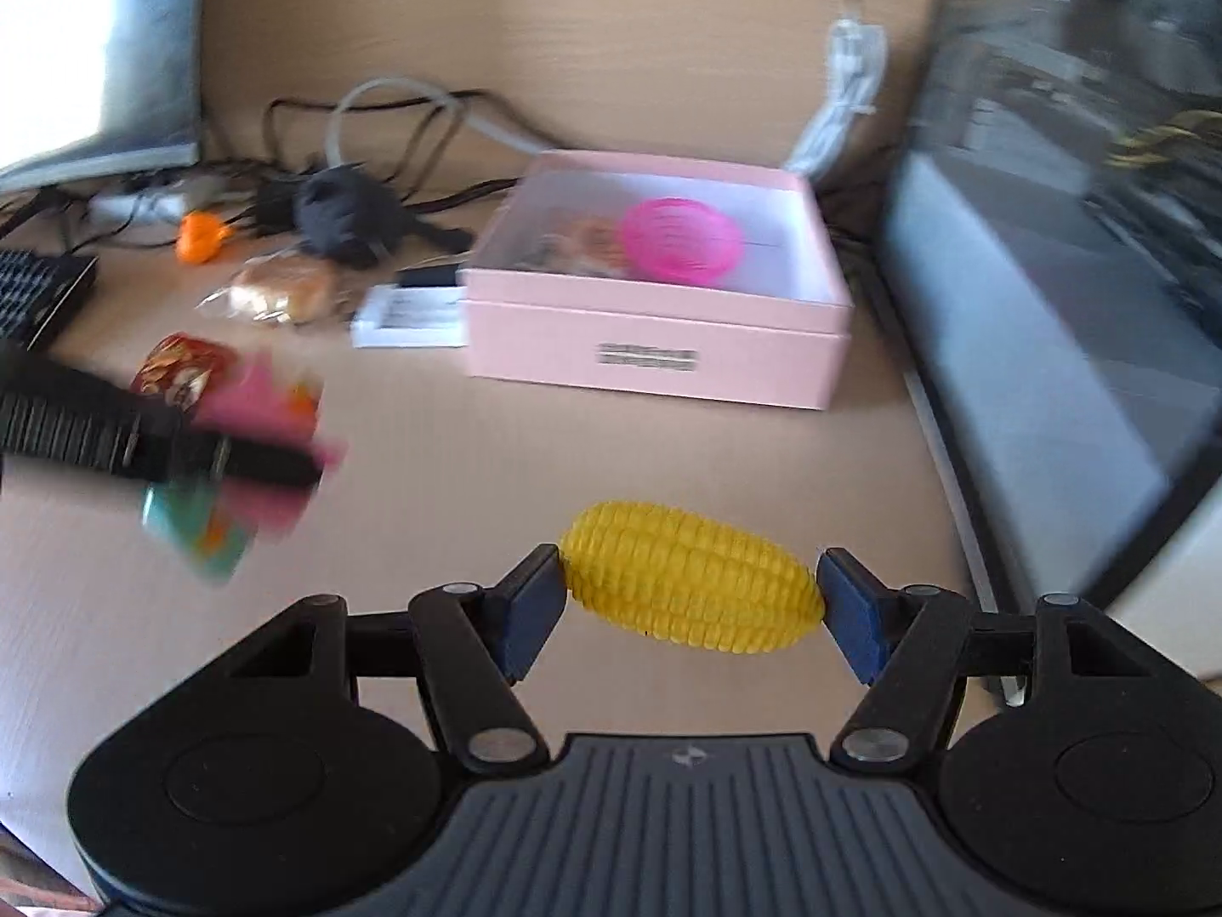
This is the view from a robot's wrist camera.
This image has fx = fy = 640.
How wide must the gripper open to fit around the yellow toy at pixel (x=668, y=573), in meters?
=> about 0.025 meters
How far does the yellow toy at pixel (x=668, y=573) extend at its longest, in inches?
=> about 2.1 inches
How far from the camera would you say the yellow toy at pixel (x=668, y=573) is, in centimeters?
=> about 11.8 centimeters
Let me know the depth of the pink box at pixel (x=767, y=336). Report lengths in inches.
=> about 12.1 inches
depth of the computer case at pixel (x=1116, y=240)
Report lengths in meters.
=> about 0.193 meters
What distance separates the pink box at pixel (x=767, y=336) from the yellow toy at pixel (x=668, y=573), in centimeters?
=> about 20.6 centimeters
